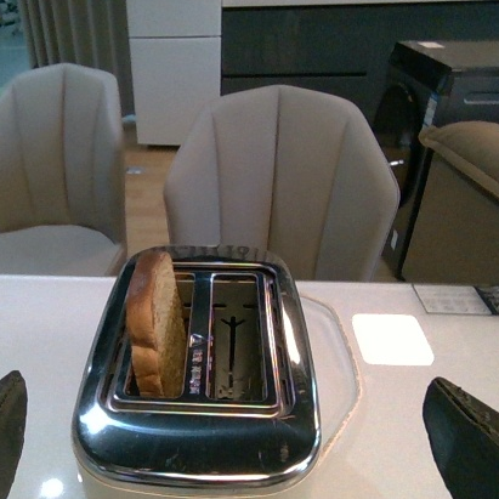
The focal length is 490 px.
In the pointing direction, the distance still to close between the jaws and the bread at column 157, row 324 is 197 mm.
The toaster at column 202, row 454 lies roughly 180 mm from the fingertips.
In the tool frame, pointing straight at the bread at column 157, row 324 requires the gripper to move down.
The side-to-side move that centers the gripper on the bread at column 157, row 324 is 27 mm to the left.
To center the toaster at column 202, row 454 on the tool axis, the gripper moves 1 mm to the right and 144 mm down.
